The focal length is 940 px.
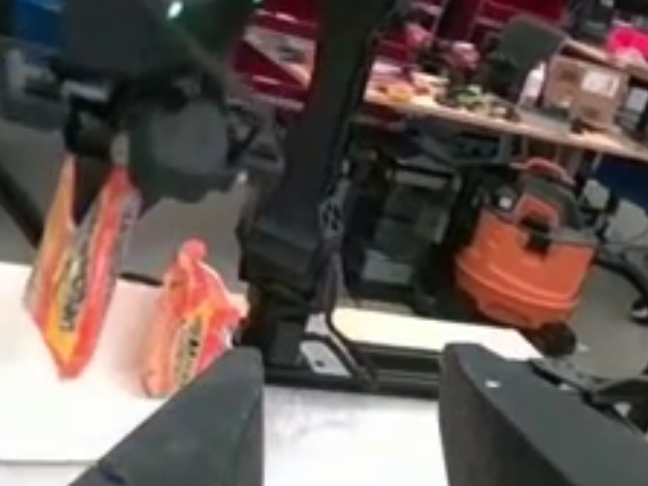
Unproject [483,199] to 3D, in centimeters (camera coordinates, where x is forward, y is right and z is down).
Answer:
(345.3, 56.9, -16.0)

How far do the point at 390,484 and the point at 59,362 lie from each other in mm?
299

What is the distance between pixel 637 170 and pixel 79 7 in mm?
3783

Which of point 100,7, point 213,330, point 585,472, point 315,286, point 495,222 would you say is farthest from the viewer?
point 495,222

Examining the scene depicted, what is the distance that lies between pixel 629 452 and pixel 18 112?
1.585ft

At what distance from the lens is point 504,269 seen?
3.33 meters

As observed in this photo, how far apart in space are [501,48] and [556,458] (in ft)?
13.51

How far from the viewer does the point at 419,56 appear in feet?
11.93

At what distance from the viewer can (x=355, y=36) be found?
2.419 ft

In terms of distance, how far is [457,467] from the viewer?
100 millimetres

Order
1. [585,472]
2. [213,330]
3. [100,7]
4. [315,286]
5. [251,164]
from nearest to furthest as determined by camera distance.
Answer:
[585,472] < [100,7] < [251,164] < [213,330] < [315,286]

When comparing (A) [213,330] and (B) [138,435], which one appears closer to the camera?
(B) [138,435]

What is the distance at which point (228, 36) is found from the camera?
20.05 inches

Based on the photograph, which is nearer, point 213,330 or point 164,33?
point 164,33

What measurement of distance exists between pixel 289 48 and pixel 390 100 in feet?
1.89

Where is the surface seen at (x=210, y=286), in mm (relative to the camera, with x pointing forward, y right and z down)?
(699, -86, 32)

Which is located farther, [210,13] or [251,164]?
[251,164]

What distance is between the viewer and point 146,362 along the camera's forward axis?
720 millimetres

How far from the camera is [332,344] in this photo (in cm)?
92.7

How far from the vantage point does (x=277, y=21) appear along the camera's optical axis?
13.468ft

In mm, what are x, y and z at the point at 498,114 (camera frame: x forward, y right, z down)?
(3509, 633, -473)

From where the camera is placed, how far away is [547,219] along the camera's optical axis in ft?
11.00

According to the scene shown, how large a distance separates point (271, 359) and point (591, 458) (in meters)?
0.79
